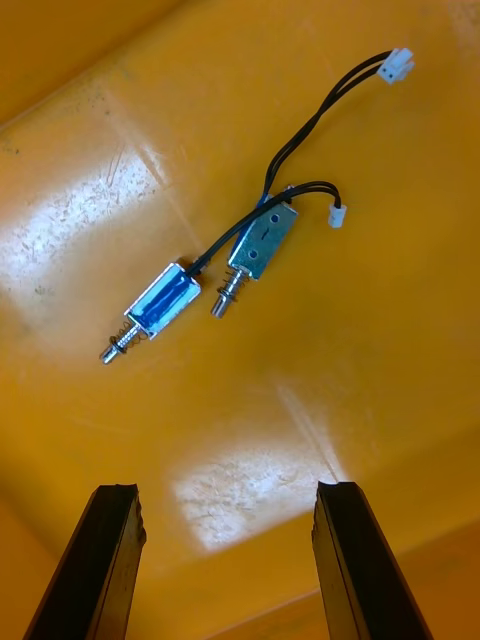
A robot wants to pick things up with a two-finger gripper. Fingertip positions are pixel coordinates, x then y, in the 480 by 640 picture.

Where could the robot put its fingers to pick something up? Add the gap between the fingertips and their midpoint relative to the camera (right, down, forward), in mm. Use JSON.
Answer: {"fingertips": [[139, 261], [256, 308]], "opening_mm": 51, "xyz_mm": [-13, -10, 161]}

